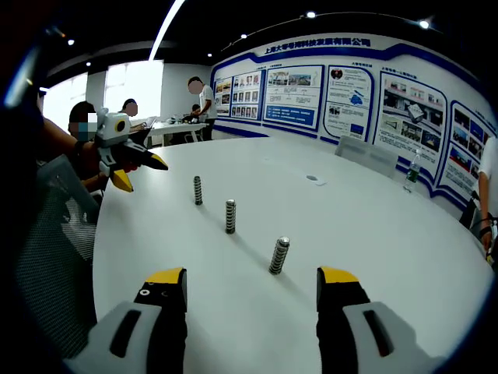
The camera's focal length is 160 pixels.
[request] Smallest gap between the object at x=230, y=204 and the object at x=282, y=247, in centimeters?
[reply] 8.7 cm.
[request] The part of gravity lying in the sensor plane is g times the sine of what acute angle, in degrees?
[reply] 64°.
